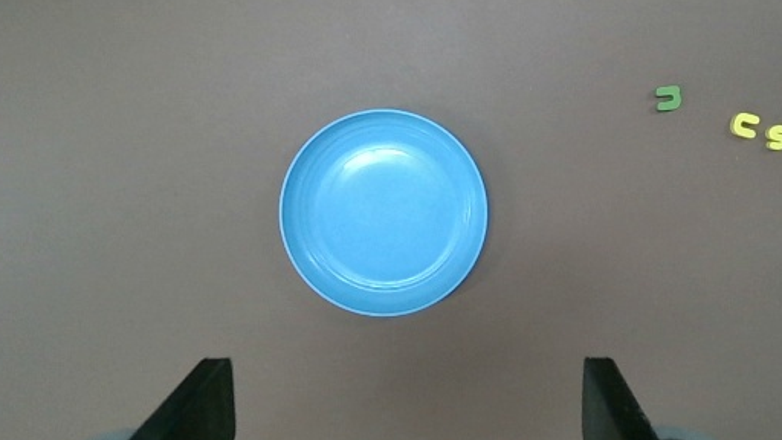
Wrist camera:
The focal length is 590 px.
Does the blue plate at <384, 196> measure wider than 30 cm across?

no

